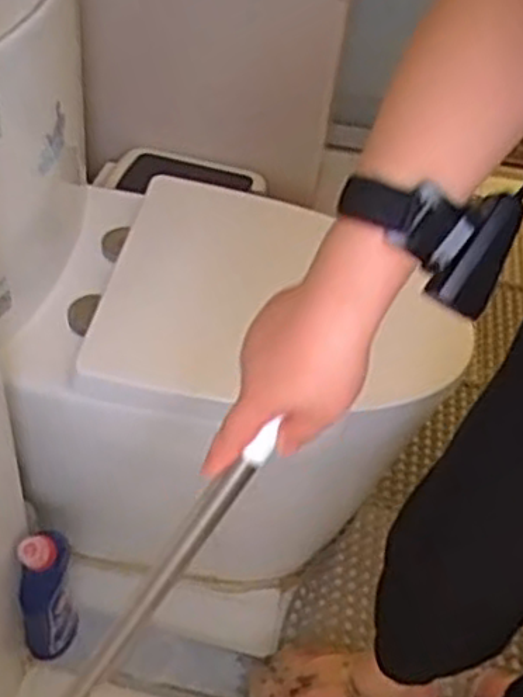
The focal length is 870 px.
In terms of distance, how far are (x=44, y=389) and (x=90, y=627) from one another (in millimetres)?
409

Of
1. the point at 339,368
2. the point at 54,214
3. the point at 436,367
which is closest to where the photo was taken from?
the point at 339,368

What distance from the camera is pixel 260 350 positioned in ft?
1.644

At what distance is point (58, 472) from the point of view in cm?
121.3

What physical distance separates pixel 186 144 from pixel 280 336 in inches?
42.26

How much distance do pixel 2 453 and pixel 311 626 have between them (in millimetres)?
520

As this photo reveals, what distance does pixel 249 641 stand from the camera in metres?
1.276

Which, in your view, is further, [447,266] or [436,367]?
[436,367]

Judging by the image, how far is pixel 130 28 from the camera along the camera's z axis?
1204mm

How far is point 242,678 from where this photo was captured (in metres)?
1.220

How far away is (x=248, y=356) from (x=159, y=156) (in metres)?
1.038

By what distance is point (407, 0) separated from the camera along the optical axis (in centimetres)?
177.6

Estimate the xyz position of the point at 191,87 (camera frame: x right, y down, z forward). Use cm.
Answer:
(-11.5, -42.7, 138.0)

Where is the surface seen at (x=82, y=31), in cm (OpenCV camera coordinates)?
(-25.0, -44.1, 116.1)

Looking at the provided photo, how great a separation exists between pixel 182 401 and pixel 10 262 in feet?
1.033

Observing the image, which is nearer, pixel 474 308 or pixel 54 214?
pixel 474 308

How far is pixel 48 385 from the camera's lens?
1.005 m

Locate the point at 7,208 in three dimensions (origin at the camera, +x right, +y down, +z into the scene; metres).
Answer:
(-0.324, -0.180, 1.081)

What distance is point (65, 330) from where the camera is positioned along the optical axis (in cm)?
108.4

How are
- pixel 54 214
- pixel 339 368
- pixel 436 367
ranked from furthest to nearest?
pixel 54 214
pixel 436 367
pixel 339 368

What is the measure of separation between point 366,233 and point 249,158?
1.153 metres

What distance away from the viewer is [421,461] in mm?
1472
